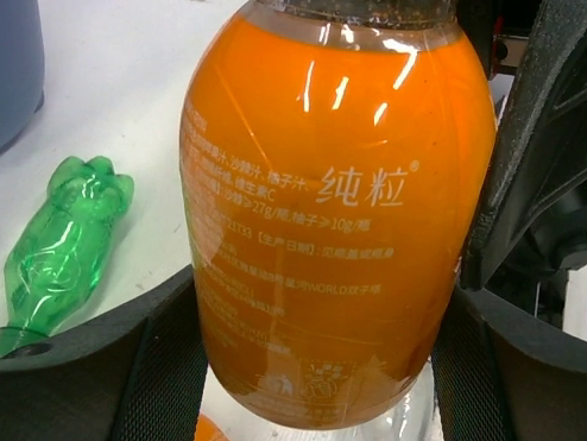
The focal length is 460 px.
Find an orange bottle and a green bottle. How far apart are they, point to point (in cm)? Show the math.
Orange bottle: at (338, 125), depth ≈ 7.4 cm
Green bottle: at (55, 265), depth ≈ 32.0 cm
Offset in the image plane ≈ 20.8 cm
Depth offset = 32.0 - 7.4 = 24.6 cm
Straight-line distance = √(offset in the image plane² + depth offset²) = √(20.8² + 24.6²) = 32.2 cm
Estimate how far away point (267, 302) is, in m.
0.092
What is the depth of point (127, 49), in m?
0.512
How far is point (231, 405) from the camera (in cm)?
35.8
